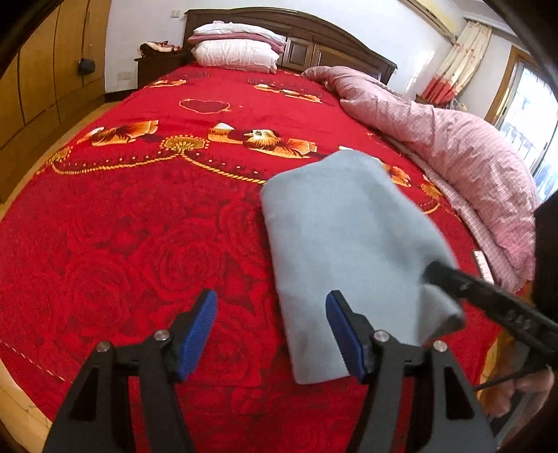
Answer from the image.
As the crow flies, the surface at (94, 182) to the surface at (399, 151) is 81cm.
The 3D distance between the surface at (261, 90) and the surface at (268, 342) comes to 86cm.
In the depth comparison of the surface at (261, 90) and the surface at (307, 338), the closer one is the surface at (307, 338).
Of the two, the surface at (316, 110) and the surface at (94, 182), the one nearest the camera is the surface at (94, 182).
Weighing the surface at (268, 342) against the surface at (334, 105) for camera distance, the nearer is the surface at (268, 342).
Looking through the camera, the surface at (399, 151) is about 59cm away.
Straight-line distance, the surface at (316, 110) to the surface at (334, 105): 26cm.
